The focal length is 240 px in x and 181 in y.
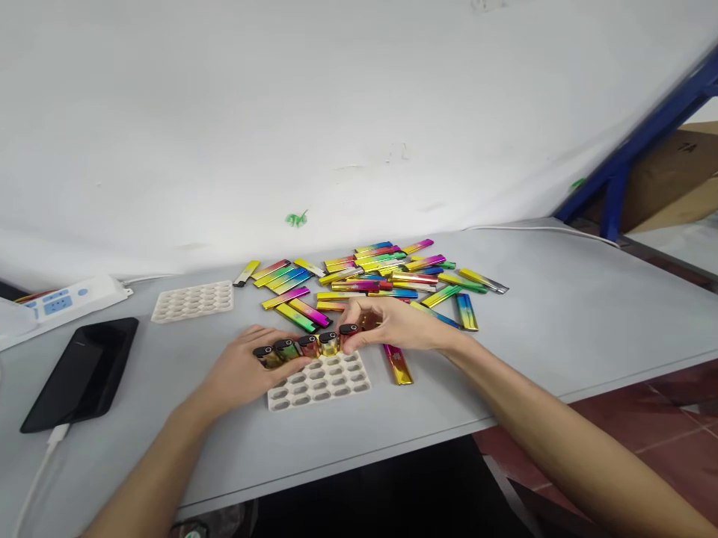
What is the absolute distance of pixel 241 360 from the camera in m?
0.246

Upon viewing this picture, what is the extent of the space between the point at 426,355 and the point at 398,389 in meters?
0.067

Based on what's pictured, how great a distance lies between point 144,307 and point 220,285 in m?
0.135

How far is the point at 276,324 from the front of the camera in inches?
13.89

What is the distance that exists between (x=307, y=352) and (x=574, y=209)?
73.4 centimetres

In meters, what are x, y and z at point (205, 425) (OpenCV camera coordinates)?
(-0.145, 0.196, 0.209)

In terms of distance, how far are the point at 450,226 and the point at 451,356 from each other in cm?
41.6

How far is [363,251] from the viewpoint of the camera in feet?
1.558

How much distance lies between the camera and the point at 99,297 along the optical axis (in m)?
0.342

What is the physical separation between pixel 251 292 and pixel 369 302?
9.04 inches

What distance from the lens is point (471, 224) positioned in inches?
22.93

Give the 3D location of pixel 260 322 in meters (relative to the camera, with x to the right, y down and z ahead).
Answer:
(-0.152, 0.109, 0.351)

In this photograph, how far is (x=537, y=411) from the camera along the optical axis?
0.760ft

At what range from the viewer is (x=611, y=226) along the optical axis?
57.4cm

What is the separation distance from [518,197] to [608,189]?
0.170m

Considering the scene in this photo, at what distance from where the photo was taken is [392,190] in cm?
42.4

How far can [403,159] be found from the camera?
0.378 metres

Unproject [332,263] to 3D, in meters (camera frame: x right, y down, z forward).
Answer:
(-0.052, -0.013, 0.446)
